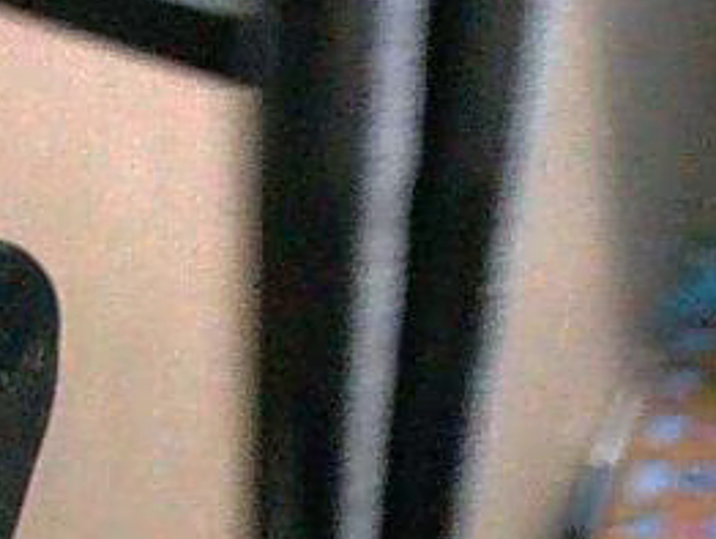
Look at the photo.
Input: What distance separates point 217,138 from the camera? Measure in mm. Roughly is fine. Just the number.
Output: 325
Input: What's the difference between how far point 692,414 is and how far point 252,105 is from the camera? Measure in mm. Roughly is fine. Just the number.
Output: 410
Input: Depth estimate for point 266,187, please. Measure in mm. Roughly is fine. Just the number.
Output: 303
Input: What distance separates point 673,466 from the camera? Measure in mm. Roughly is fine. Just the number.
Output: 682
Input: Depth reading at point 244,192? Measure in mm. Roughly is fine. Just the number.
Output: 314
Input: Tell me the distance from the viewpoint to point 17,406. Measure in mm. Roughly is fine. Just the number.
Output: 89
Input: How far are point 692,414 and point 252,105 from each other? Measure in mm. Roughly is fine. Just the number.
Output: 492
